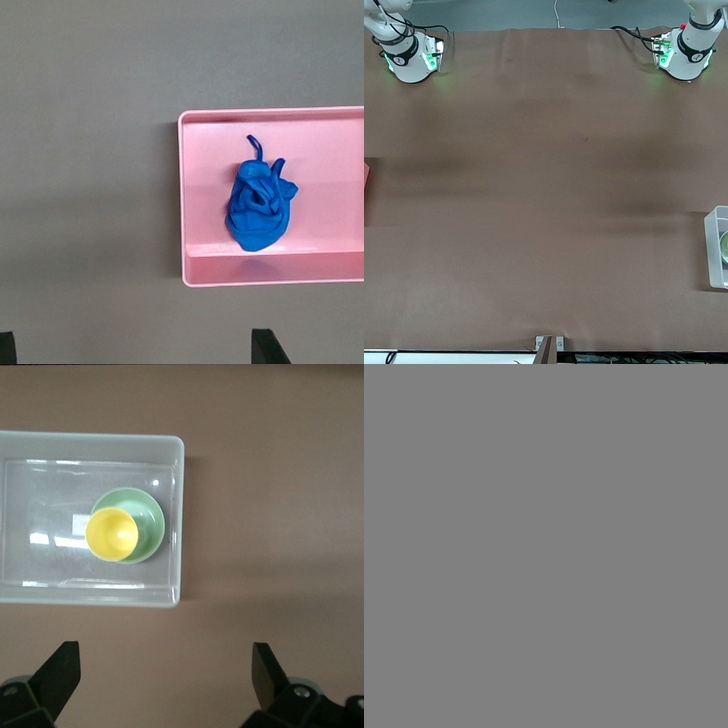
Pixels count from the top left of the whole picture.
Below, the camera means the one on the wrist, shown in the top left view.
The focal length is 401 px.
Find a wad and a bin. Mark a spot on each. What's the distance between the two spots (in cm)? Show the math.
Wad: pixel (260, 204), depth ≈ 59.5 cm
Bin: pixel (296, 268), depth ≈ 60.3 cm
Offset in the image plane ≈ 11.3 cm
Depth offset = 60.3 − 59.5 = 0.8 cm
Total distance = √(offset in the image plane² + depth offset²) = √(11.3² + 0.8²) = 11.3 cm
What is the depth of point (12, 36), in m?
0.60
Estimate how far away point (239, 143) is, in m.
0.62
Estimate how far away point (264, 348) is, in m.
0.13
